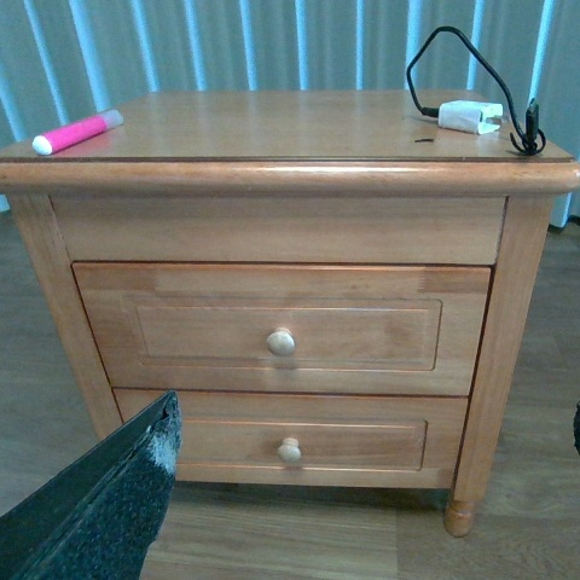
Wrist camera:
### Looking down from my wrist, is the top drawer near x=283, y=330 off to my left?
Yes

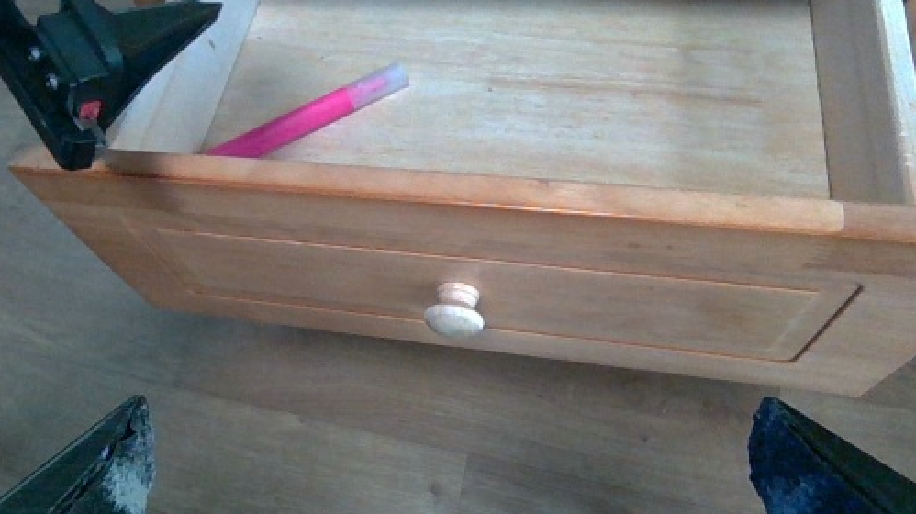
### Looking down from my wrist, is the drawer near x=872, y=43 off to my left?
No

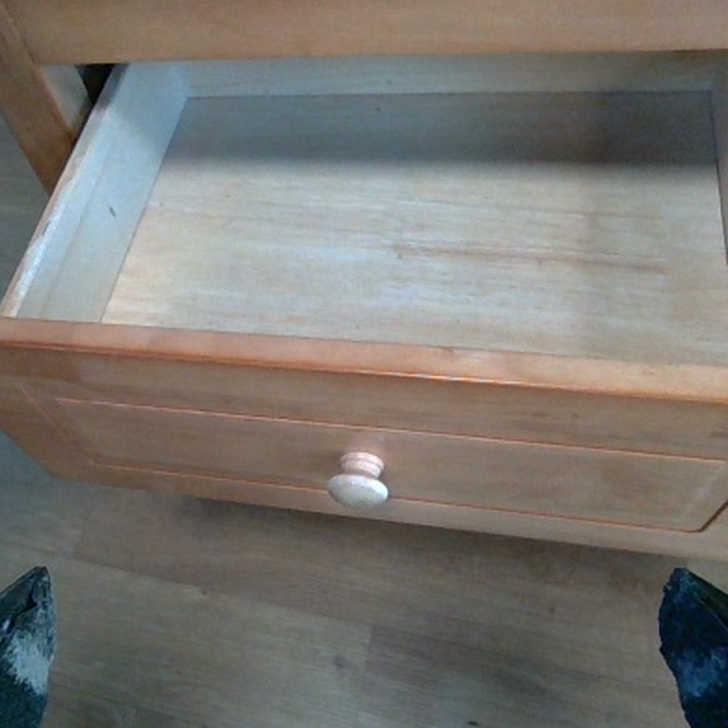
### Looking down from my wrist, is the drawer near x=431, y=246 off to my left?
No

